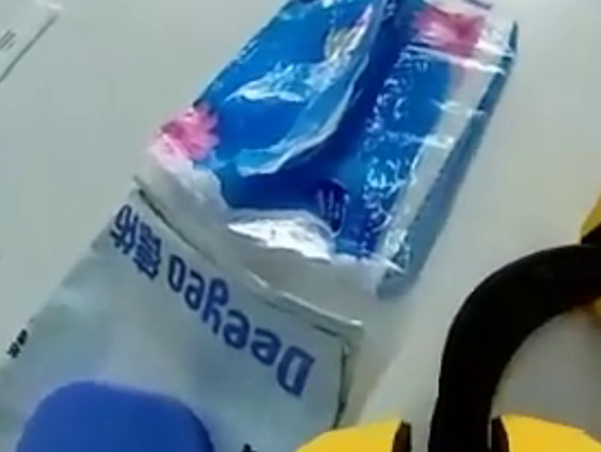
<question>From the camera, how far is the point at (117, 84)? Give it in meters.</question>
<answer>0.214 m</answer>
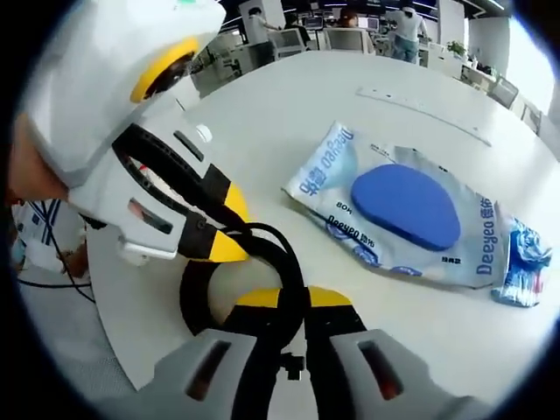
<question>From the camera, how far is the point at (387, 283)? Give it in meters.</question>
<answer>0.114 m</answer>
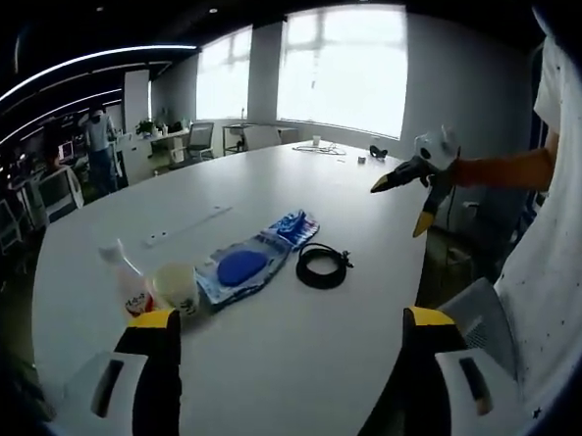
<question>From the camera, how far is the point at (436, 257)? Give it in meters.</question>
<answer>1.622 m</answer>
